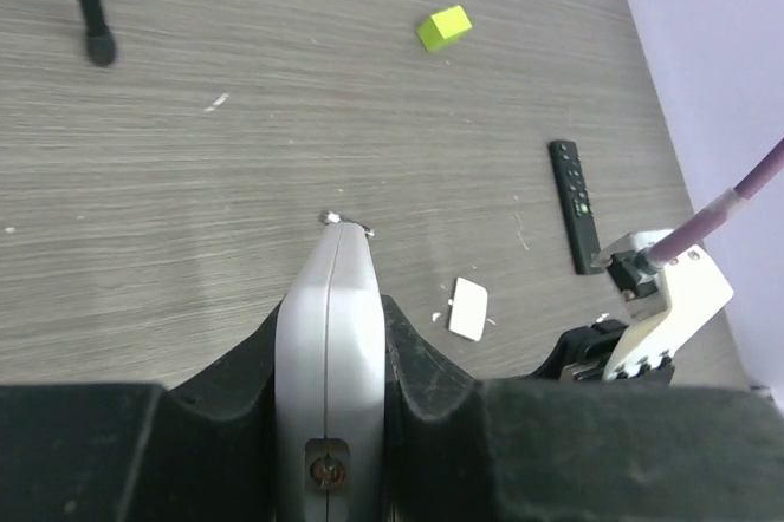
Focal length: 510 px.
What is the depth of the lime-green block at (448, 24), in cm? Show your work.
Real size ≈ 5.2 cm
Edge pixels: (419, 39), (466, 16)
Apparent size = sqrt((466 - 419)^2 + (39 - 16)^2) = 52 px
Depth = focal length * real size / apparent size = 510 * 5.2 / 52 = 51.0 cm
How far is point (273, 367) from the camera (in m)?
0.08
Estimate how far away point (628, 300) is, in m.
0.25
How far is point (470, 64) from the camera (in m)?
0.53
